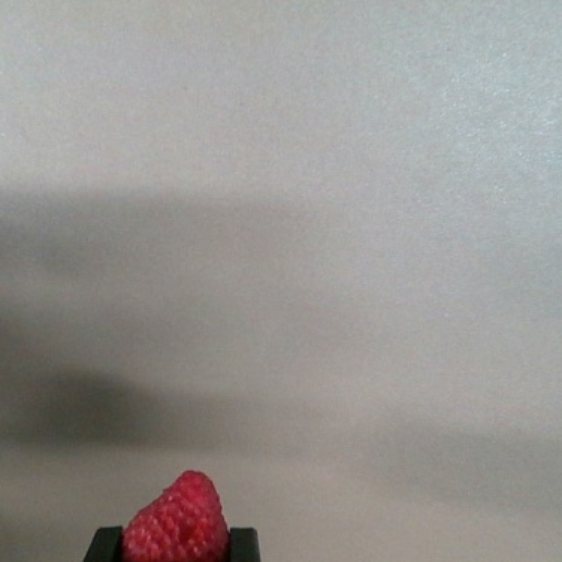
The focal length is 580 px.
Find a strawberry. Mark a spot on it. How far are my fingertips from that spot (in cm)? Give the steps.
Where the fingertips would meet: at (176, 558), depth ≈ 16.4 cm
Strawberry: at (175, 543), depth ≈ 14.4 cm
Ahead = object depth - fingertip depth = 14.4 - 16.4 = -2.0 cm
Right of the fingertips ≈ 0.1 cm
Down from the fingertips ≈ -1.1 cm
Total distance = √(ahead² + right² + down²) = √((-2.0)² + 0.1² + (-1.1)²) = 2.3 cm
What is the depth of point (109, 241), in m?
0.26
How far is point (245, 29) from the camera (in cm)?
22.7
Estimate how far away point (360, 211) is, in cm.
24.3
